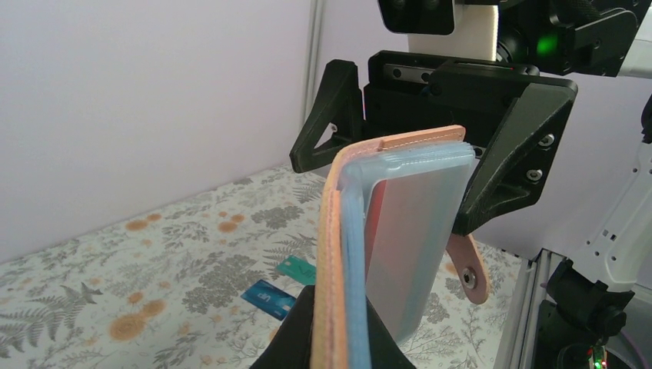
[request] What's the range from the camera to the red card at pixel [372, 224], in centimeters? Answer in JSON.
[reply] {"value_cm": 10.6}
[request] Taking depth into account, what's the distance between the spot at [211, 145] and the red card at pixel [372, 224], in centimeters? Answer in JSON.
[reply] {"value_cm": 77.1}
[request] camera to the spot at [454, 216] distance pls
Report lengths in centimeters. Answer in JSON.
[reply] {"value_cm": 13.3}
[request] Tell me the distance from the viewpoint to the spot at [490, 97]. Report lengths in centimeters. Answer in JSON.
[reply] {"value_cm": 17.6}
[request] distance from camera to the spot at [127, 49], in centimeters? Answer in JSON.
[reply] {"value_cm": 58.8}
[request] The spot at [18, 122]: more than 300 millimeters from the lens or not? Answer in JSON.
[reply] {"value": true}
